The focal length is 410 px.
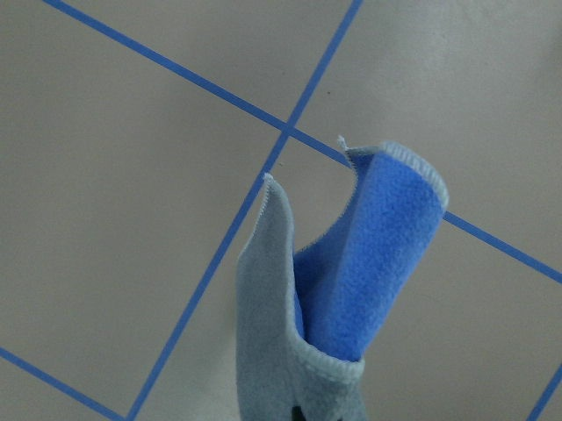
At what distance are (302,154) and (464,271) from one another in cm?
22.4

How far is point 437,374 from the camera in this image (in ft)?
1.52

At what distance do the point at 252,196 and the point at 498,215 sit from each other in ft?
0.90

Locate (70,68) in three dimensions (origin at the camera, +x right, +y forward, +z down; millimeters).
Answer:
(-241, 462, -160)

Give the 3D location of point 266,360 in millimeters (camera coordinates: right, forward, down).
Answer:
(-8, 203, 76)

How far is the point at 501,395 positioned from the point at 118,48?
0.59 meters

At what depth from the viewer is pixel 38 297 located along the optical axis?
1.569ft

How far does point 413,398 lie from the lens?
1.530 feet

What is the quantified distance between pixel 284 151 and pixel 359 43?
14.3 cm

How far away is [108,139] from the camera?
46.4cm

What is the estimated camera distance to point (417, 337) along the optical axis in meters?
0.46

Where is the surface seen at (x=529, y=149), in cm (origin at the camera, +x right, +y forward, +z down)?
(27.1, 44.5, -6.6)

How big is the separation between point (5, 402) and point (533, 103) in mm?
702

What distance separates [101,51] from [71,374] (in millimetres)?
379

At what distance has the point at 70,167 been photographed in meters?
0.47

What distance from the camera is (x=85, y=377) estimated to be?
481mm

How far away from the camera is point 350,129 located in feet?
1.48

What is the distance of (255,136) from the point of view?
0.46m
